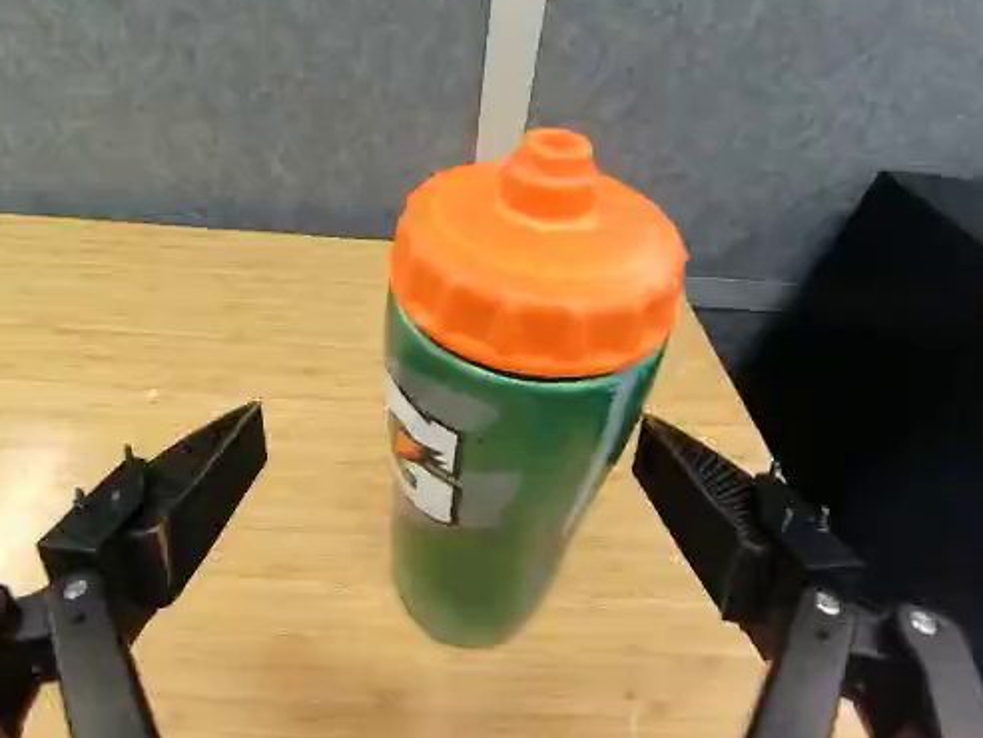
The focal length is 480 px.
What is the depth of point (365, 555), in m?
0.253
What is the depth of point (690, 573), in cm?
25.6
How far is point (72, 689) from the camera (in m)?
0.083
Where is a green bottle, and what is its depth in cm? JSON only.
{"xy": [481, 523], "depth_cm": 14.2}
